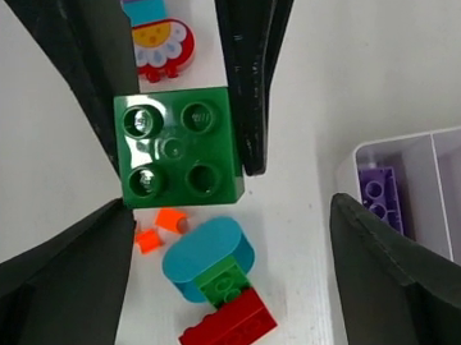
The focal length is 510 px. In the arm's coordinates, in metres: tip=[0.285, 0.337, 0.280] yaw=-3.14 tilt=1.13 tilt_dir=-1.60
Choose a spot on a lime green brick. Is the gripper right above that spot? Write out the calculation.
Lime green brick: at (223, 283)
Spot straight below the gripper: (232, 208)
Error right in the image ≈ 0.000 m
Error up in the image ≈ -0.024 m
Image right, in the arm's axes = (cos(yaw), sin(yaw)) = (cos(-3.14), sin(-3.14)) = (-1.000, -0.002)
Image up, in the arm's axes = (-sin(yaw), cos(yaw)) = (0.002, -1.000)
Move = error right * image right + error up * image up = 0.000 * (-1.000, -0.002) + (-0.024) * (0.002, -1.000) = (0.000, 0.024) m
Goal = tip + move = (0.285, 0.337) + (0.000, 0.024) = (0.285, 0.361) m
Length of the move = sqrt(0.000^2 + 0.024^2) = 0.024 m
Lined up (within 0.02 m)? 0.024 >= 0.02, so no
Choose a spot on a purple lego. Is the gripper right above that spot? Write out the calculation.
Purple lego: at (379, 189)
Spot straight below the gripper: (232, 208)
Error right in the image ≈ 0.112 m
Error up in the image ≈ 0.041 m
Image right, in the arm's axes = (cos(yaw), sin(yaw)) = (cos(-3.14), sin(-3.14)) = (-1.000, -0.002)
Image up, in the arm's axes = (-sin(yaw), cos(yaw)) = (0.002, -1.000)
Move = error right * image right + error up * image up = 0.112 * (-1.000, -0.002) + 0.041 * (0.002, -1.000) = (-0.112, -0.041) m
Goal = tip + move = (0.285, 0.337) + (-0.112, -0.041) = (0.173, 0.296) m
Length of the move = sqrt((-0.112)^2 + (-0.041)^2) = 0.119 m
Lined up (within 0.02 m)? 0.119 >= 0.02, so no
